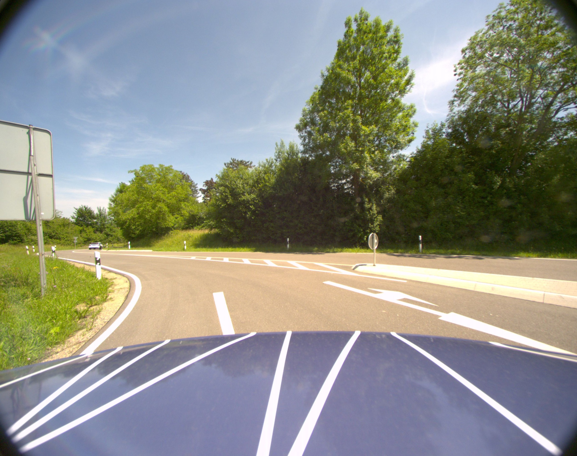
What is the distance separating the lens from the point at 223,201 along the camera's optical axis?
21437mm

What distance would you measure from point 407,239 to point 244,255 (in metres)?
12.0

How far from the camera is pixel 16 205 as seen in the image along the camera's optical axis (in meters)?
5.27

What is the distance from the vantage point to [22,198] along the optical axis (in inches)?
210

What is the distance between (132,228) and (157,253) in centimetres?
2149

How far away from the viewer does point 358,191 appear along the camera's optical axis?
1663cm

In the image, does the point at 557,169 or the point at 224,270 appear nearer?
the point at 224,270

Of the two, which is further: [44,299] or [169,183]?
[169,183]

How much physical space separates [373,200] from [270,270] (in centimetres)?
1115

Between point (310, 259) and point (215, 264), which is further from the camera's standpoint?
point (310, 259)

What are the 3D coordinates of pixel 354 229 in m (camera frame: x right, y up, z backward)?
(5.20, 0.11, -16.22)

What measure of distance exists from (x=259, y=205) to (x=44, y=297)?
16034 mm

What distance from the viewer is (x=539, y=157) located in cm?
1036

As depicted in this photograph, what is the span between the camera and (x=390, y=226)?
15.4m

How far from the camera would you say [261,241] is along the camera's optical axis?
69.0 ft

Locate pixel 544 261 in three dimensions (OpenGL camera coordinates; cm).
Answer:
(1089, -133, -865)

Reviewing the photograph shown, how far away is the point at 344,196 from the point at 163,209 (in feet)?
80.8

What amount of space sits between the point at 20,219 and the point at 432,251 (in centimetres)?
1808

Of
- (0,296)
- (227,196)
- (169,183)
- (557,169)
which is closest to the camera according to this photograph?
(0,296)

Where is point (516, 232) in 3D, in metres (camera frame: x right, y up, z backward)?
(13.16, -0.10, -11.76)

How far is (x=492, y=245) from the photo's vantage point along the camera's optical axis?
40.5 ft

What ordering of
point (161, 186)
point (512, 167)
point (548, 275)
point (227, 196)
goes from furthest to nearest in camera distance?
point (161, 186)
point (227, 196)
point (512, 167)
point (548, 275)

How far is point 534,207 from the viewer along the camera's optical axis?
451 inches
